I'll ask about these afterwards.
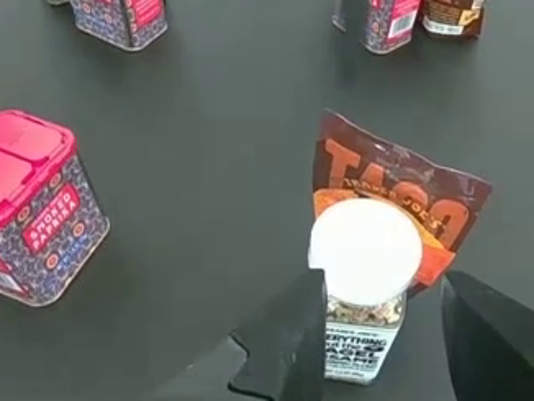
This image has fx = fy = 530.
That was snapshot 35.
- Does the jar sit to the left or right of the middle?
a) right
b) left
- a) right
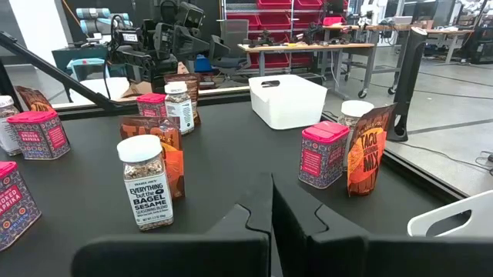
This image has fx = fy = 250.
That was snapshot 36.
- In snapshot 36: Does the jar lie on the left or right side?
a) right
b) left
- b) left
